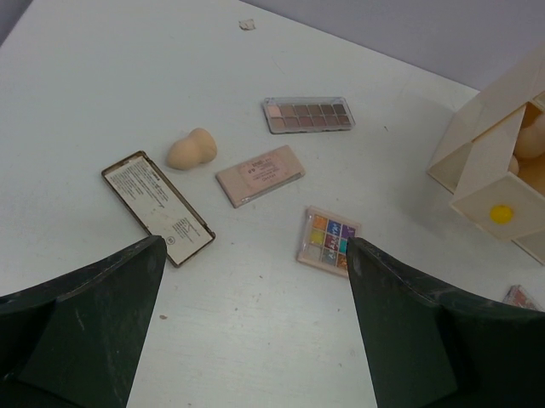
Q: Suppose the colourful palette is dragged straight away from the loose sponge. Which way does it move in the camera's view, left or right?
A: right
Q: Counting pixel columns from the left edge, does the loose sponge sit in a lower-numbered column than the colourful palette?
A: yes
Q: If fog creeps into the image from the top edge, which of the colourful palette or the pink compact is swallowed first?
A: the pink compact
